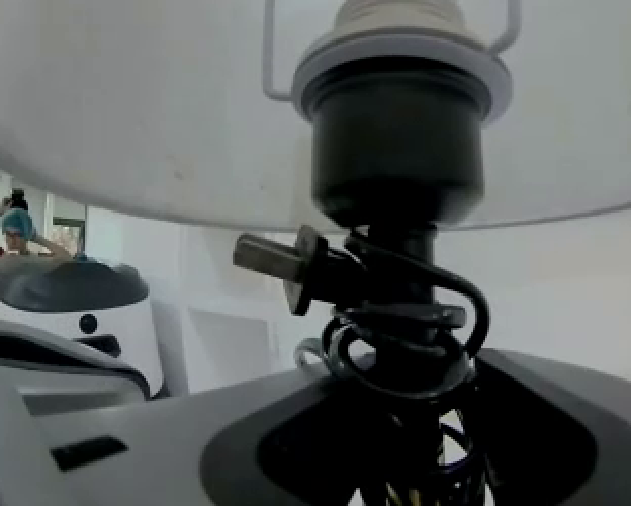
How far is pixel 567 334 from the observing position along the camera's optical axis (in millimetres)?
452

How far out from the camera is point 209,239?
0.72m

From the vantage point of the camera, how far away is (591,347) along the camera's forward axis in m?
0.42

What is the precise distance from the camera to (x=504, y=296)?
20.75 inches

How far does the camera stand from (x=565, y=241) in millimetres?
450

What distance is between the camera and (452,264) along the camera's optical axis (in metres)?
0.59

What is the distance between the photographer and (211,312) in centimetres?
71.4

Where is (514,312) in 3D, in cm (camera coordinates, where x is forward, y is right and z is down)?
(51.6, 38.2, 13.2)

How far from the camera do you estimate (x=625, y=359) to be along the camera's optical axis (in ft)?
1.24

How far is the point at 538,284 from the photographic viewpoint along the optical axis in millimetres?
485
